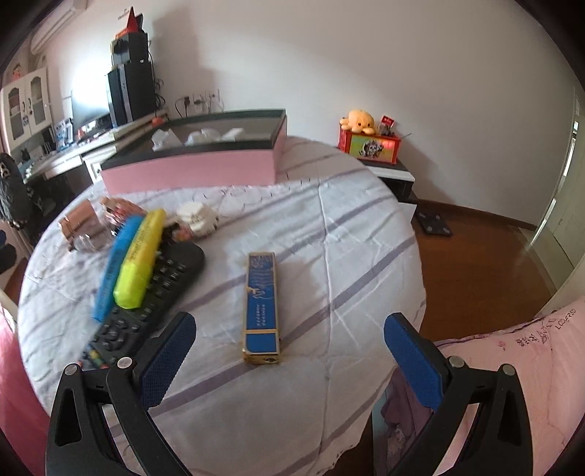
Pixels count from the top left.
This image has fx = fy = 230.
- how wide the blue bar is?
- Around 0.019m across.
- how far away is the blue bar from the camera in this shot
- Looks like 0.129m.
